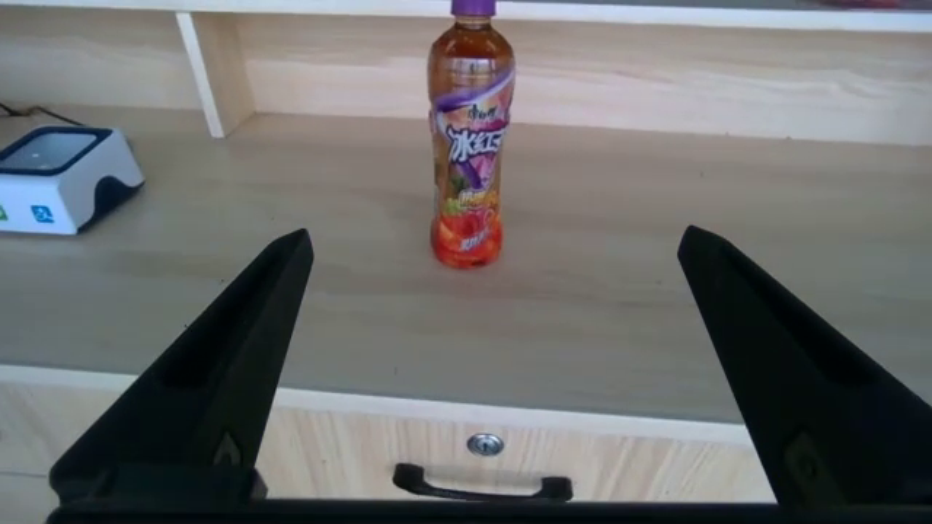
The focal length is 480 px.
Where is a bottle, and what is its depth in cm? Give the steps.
Position in the image: (469, 131)
Endpoints: (431, 134), (504, 134)
Size in the image = 504 - 431 = 73 px
Physical size ~ 5.2 cm
Depth = focal length * physical size / size in the image = 480 * 5.2 / 73 = 34.2 cm
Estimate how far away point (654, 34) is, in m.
0.564
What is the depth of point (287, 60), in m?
0.652
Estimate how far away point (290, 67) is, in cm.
65.9
